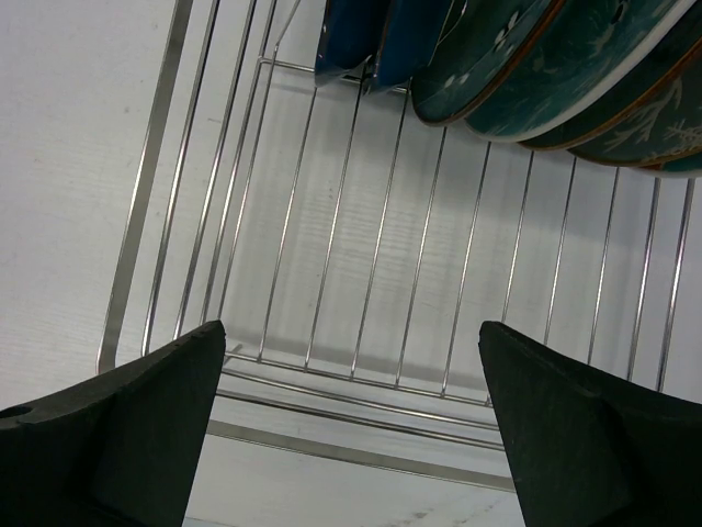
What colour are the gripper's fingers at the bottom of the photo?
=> The gripper's fingers are black.
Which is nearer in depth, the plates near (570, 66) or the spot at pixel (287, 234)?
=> The plates near (570, 66).
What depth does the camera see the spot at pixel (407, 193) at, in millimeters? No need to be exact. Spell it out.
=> Three hundred millimetres.
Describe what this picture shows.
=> A wire rack on a pale surface holds blue and teal patterned dishes at the top right, with two dark gripper fingers reaching in from the bottom.
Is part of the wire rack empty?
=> Yes, much of the rack has nothing on it.
